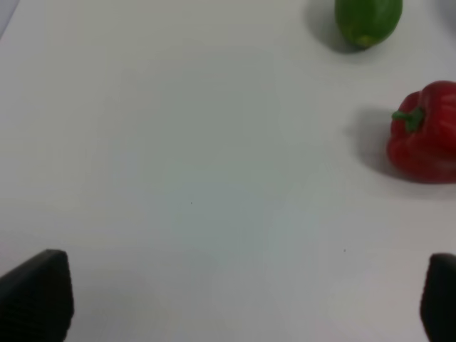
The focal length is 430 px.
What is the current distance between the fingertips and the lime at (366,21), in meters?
0.376 m
